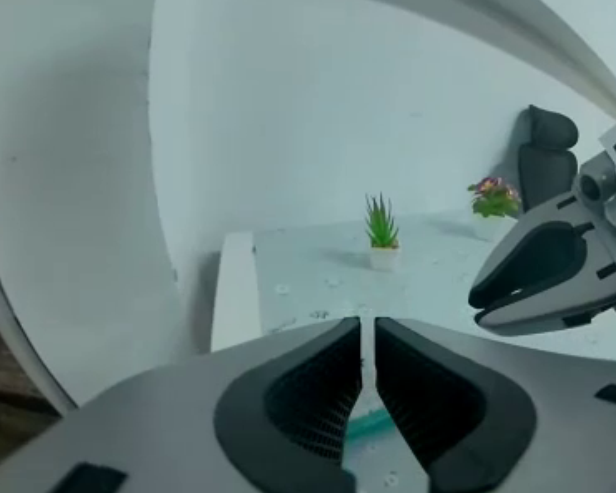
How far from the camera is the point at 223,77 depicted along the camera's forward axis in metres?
0.450

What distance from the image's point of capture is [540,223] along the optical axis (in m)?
0.135

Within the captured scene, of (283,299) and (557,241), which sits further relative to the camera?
(283,299)

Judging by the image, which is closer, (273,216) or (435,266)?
(435,266)

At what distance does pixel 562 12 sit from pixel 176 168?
1.238 metres

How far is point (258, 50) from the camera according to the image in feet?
1.427

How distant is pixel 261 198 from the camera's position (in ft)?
1.924

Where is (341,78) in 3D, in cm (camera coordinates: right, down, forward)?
(6.1, -38.3, 49.1)

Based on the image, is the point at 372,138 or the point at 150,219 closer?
the point at 150,219

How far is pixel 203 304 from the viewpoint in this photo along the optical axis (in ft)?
1.984

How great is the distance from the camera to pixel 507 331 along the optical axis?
0.133m

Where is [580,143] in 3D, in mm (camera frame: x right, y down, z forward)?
(1485, -508, 785)

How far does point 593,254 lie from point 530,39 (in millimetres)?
1083

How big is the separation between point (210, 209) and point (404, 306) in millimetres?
458

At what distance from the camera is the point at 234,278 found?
421 mm

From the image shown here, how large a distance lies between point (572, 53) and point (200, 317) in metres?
1.717

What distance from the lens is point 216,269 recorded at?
64.1 cm
